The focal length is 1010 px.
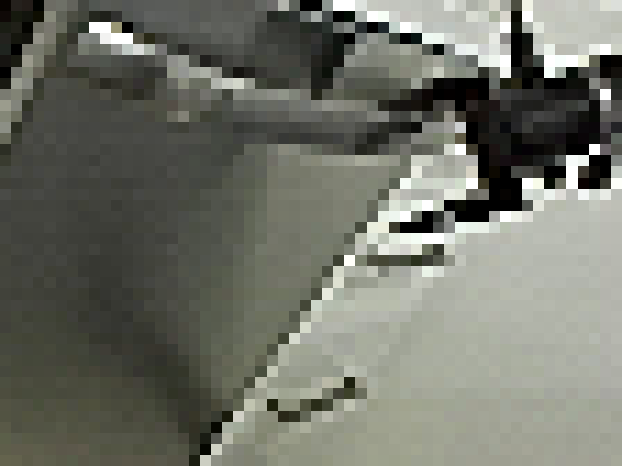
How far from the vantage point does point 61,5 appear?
1.492ft

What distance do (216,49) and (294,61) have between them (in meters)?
0.10

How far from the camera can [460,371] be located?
1.54m

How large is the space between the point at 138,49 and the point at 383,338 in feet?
3.38

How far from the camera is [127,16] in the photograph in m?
0.50

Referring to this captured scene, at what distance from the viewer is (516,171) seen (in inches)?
32.30

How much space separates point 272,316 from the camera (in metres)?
1.02

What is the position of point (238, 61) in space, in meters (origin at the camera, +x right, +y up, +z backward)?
(-0.044, 0.103, -0.609)

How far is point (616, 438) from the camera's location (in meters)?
1.48

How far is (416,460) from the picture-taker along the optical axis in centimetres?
157.5

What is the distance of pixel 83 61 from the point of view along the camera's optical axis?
0.49 meters

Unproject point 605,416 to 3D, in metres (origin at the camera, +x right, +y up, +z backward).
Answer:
(0.385, -0.249, -1.479)

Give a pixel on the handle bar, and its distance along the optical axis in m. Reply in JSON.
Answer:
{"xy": [227, 94], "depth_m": 0.579}
